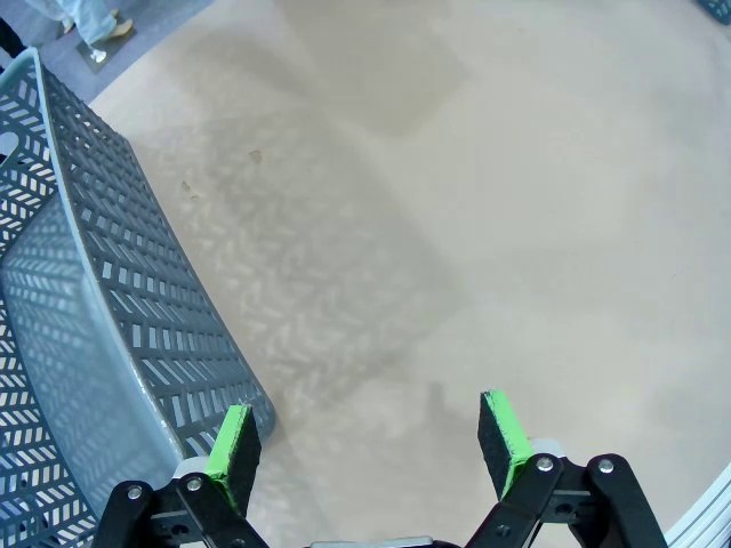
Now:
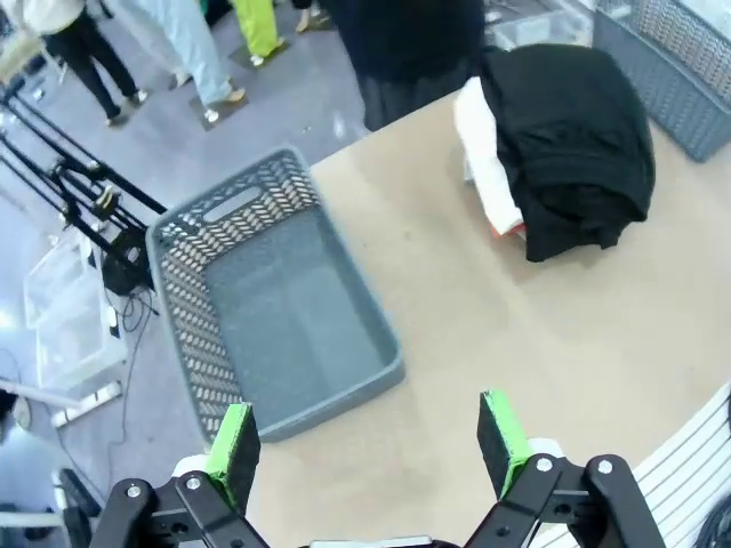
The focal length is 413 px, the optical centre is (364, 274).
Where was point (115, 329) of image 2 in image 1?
hidden
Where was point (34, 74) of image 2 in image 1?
out of view
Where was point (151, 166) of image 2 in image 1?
hidden
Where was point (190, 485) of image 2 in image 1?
on the gripper
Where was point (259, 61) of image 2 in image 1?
out of view
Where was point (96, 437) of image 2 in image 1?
hidden
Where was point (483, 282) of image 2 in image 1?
[402, 227]
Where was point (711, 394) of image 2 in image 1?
out of view
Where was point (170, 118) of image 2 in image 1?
[58, 69]
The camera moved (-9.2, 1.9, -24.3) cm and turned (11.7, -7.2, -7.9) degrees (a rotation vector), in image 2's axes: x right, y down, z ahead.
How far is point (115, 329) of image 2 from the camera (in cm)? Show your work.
In image 1: hidden, so can't triangulate
Depth by eye ≈ 157.3 cm
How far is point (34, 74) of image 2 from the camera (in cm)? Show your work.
In image 1: out of view, so can't triangulate
Depth by eye ≈ 344.6 cm
